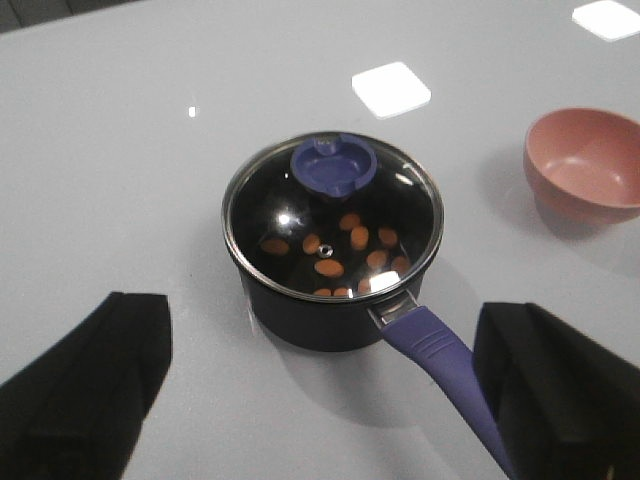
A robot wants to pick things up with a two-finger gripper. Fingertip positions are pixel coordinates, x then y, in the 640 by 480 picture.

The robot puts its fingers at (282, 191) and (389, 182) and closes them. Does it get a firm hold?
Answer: Yes

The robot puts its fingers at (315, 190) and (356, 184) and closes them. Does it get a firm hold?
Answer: No

